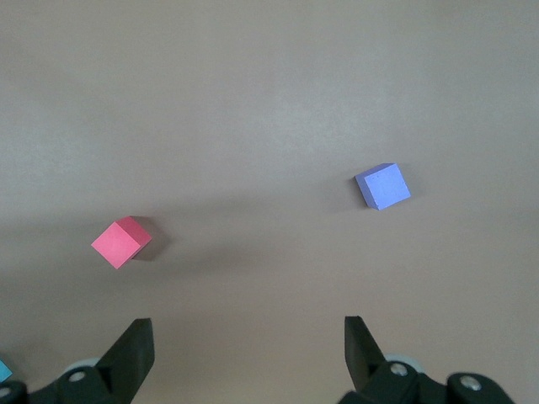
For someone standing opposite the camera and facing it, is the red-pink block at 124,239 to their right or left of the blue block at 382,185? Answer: right
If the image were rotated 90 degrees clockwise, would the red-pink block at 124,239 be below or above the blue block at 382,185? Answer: above
